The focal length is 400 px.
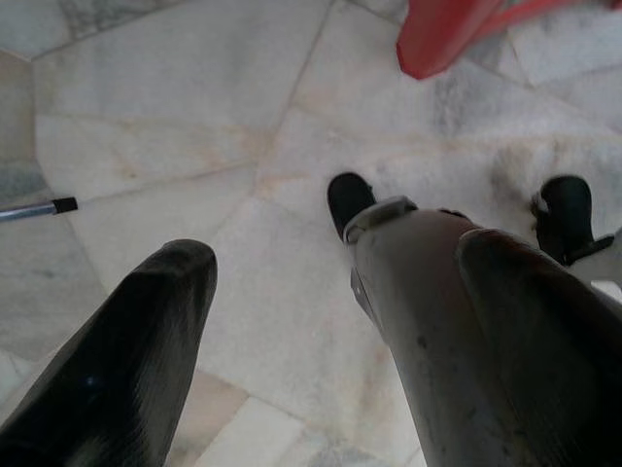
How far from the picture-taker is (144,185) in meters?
0.63

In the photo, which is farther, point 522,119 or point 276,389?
point 276,389

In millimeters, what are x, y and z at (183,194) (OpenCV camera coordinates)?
(-207, -64, 627)

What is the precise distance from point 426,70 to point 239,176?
313 millimetres

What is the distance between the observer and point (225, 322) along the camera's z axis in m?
0.65

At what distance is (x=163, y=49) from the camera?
59.4cm

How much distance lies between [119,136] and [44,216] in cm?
18.4

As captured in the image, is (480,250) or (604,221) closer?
(480,250)

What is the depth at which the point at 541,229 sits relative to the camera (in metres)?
0.57

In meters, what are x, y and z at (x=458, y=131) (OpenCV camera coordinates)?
(0.216, -0.154, 0.594)

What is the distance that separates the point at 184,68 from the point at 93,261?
1.124 feet

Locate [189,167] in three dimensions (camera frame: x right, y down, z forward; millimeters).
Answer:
(-196, -104, 620)

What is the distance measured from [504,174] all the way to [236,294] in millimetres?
458

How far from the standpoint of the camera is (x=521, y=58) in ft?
1.89

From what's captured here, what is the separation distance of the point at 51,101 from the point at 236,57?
0.30 meters

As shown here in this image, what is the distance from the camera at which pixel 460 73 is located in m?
0.58

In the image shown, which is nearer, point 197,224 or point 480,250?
point 480,250

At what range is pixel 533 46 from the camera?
0.57 m

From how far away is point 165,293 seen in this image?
0.07 m

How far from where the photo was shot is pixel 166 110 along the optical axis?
0.61 metres

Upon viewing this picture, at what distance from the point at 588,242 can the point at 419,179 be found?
234 millimetres
